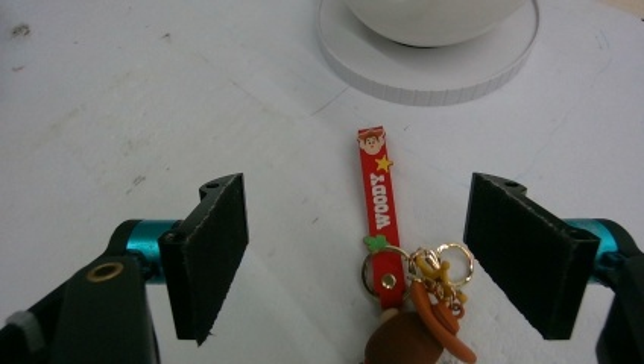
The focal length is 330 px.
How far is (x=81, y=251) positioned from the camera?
0.205m

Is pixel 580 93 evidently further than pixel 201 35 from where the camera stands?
No

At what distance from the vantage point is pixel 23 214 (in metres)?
0.222

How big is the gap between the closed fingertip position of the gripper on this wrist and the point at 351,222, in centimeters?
8.7

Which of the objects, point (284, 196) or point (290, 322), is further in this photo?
point (284, 196)

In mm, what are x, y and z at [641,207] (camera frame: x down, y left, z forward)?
(14, -181, 185)

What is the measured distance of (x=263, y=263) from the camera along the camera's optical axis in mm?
191

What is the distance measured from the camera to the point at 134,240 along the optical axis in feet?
0.240

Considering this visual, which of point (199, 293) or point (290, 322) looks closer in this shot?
point (199, 293)

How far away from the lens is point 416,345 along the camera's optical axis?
0.143m

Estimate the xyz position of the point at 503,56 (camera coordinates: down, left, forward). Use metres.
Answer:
(-0.087, -0.126, 0.228)

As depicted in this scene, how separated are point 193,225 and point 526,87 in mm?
245

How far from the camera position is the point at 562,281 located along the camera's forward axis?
0.069 meters

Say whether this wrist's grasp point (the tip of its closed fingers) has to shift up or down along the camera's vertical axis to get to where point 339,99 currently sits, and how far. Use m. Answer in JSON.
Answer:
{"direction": "up", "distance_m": 0.066}

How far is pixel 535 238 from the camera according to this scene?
7.7 cm

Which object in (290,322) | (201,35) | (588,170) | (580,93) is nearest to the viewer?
(290,322)

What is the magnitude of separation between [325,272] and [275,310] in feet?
0.111

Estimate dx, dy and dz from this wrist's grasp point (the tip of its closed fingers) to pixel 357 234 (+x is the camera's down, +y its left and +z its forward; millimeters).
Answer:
(24, -12, 81)

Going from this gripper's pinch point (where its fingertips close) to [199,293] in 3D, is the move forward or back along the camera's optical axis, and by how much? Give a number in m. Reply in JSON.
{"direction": "back", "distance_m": 0.043}

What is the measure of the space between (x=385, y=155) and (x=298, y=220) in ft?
0.214

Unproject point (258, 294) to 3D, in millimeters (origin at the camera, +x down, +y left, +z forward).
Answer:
(63, 35, 183)

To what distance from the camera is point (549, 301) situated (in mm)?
73

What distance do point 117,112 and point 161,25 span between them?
0.100 meters

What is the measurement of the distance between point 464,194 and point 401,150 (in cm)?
4.7

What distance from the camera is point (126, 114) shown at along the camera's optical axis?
25.3cm

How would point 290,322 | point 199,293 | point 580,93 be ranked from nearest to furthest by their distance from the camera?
point 199,293 < point 290,322 < point 580,93

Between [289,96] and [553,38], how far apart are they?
0.204 meters
